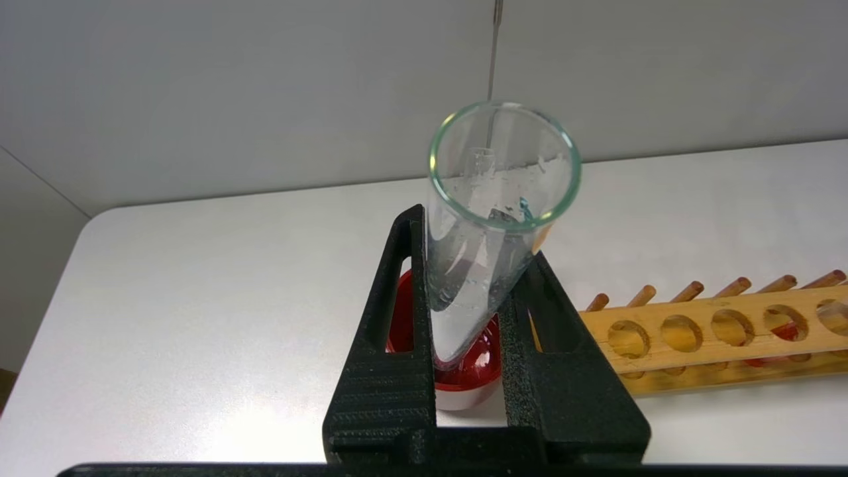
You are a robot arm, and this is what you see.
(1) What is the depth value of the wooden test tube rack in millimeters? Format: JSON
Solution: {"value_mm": 242}
